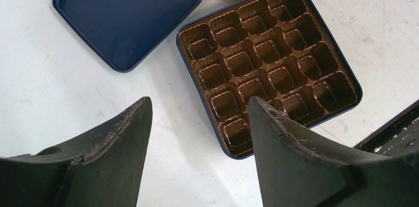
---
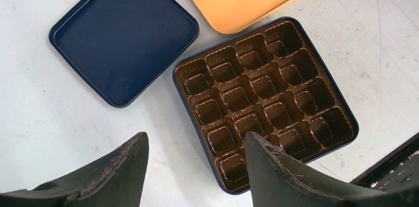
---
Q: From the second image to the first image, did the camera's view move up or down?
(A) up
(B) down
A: B
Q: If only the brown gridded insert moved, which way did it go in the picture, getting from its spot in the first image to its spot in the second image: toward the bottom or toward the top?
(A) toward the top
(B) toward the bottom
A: B
